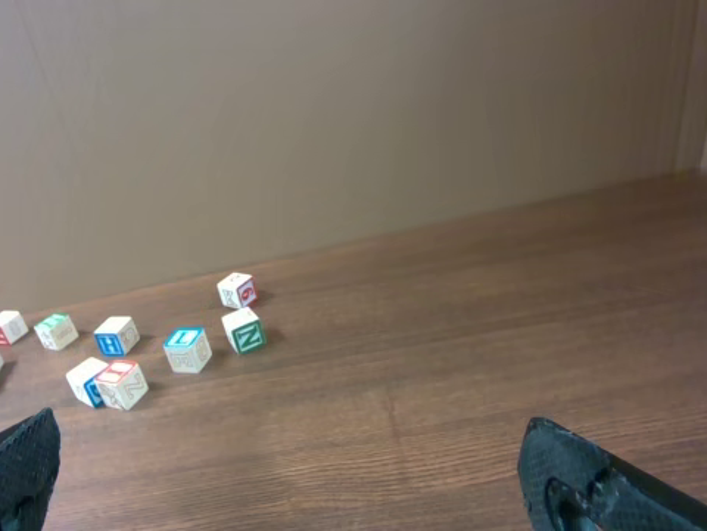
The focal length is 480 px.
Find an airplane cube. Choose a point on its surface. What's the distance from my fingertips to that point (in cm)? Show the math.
Where the fingertips would meet: pixel (289, 440), depth ≈ 9.5 cm
Airplane cube: pixel (187, 351), depth ≈ 43.6 cm
Ahead = object depth − fingertip depth = 43.6 − 9.5 = 34.1 cm
Right of the fingertips ≈ -9.3 cm
Down from the fingertips ≈ 4.5 cm
Total distance = √(ahead² + right² + down²) = √(34.1² + (-9.3)² + 4.5²) = 35.6 cm
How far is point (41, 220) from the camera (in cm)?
61.6
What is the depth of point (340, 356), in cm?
42.1
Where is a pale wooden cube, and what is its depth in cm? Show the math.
Pixel: (122, 384)
Edge pixels: (103, 401), (139, 369)
Apparent span = √((139 − 103)² + (401 − 369)²) = 48 px
Real span ≈ 4.3 cm
Depth = focal length × real span ÷ apparent span = 480 × 4.3 ÷ 48 = 43.0 cm
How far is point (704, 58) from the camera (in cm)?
56.5
